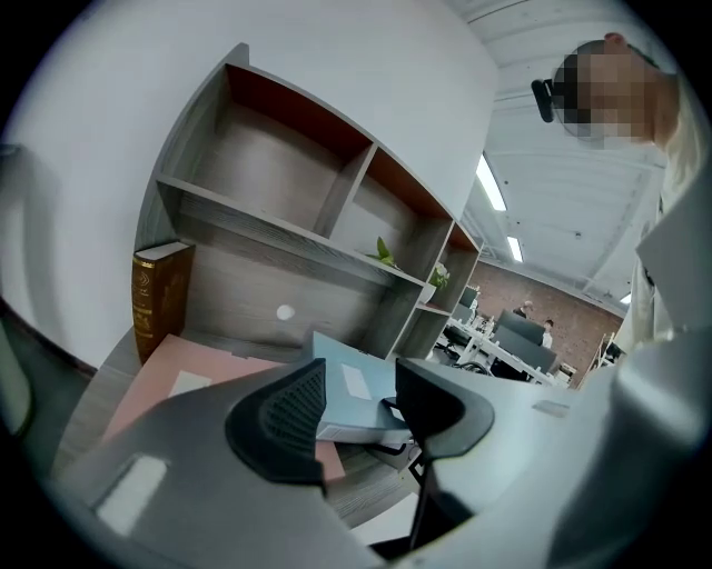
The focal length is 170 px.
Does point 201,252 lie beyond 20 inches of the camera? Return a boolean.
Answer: False
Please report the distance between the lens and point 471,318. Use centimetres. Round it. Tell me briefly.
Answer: Measured from the camera, point 471,318 is 218 centimetres away.
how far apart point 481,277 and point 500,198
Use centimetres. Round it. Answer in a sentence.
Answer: Point 500,198 lies at a distance from point 481,277 of about 369 centimetres.
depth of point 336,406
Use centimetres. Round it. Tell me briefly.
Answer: Along the camera's viewing axis, point 336,406 is 23 centimetres out.
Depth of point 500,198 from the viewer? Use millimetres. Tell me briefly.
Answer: Point 500,198 has a depth from the camera of 1631 millimetres.
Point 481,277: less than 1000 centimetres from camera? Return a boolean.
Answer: True
